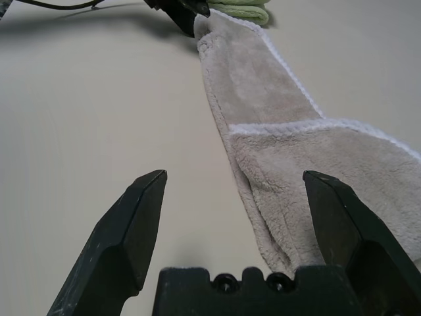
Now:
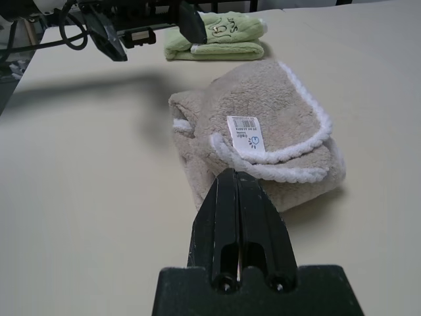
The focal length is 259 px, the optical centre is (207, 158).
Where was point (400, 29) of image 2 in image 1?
[404, 16]
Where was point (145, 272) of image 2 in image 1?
hidden
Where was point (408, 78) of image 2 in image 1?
[406, 64]
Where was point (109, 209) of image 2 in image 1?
[101, 158]
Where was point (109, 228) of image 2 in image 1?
[100, 175]
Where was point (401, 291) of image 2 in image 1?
hidden
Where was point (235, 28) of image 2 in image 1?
out of view
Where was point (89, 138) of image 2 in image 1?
[81, 85]
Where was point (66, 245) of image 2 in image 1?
[54, 188]
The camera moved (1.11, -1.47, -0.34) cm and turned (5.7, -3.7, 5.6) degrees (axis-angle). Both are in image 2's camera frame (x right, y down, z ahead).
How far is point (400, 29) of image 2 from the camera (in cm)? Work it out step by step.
Match in image 1: (404, 16)
Lens distortion: small
Without the rotation = (404, 16) rotated by (-5.7, 3.7, -5.6) degrees = (406, 23)
Parallax in x = 406 − 400 = 6 px, too small to triangulate
Depth ≈ 61.9 cm
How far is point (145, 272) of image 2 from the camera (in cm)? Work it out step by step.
Match in image 1: hidden, so can't triangulate
Depth ≈ 18.0 cm
